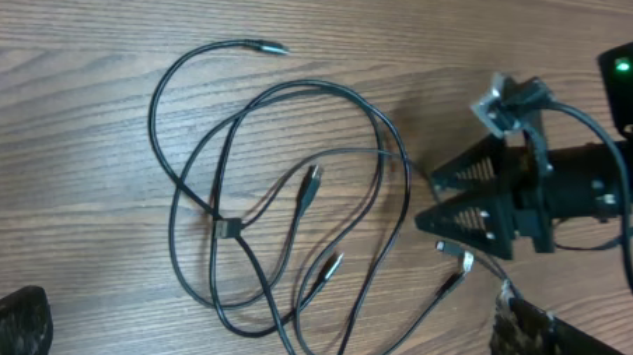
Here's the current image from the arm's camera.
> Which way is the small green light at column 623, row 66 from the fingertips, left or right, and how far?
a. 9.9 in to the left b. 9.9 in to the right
b
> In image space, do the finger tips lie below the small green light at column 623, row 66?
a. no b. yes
b
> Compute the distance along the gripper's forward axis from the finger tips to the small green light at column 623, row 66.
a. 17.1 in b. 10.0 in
b
